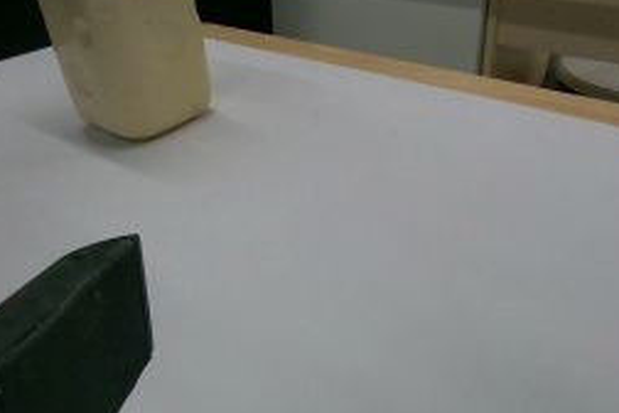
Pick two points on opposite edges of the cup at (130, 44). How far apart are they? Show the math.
Actual span: about 9.7 cm
Opposite edges: (57, 58), (200, 32)
Span in pixels = sqrt((200 - 57)^2 + (58 - 32)^2) = 145 px
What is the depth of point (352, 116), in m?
0.40
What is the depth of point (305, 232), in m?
0.28
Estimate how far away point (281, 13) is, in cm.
178.6
